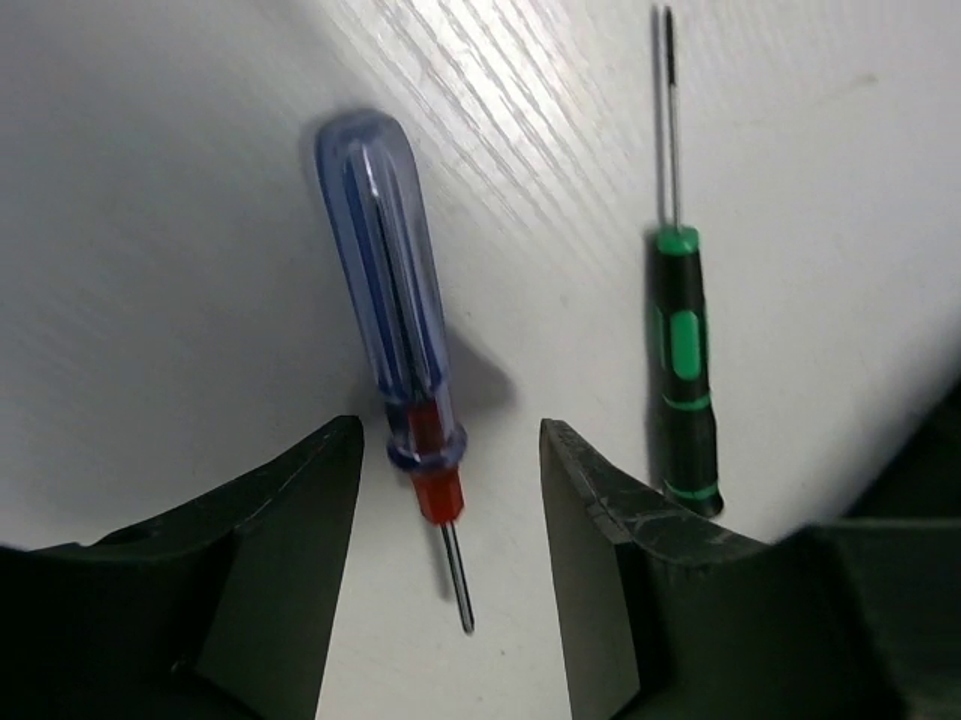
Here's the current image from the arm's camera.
Prompt: Which way is the blue-handled screwdriver seen at (365, 156), left or right of the gripper jaws?
Response: Left.

Prompt: am I lined up on the screwdriver handle seen at (688, 426) to within 4 centimeters
Write 1 for yes and 0 for no.
Response: 0

Prompt: Along the approach direction, how far must the gripper still advance to reach the screwdriver handle seen at (688, 426)?
Response: 1.3 centimeters.

Prompt: Give me the depth of the blue-handled screwdriver seen at (365, 156).
Response: 10.4 centimeters.

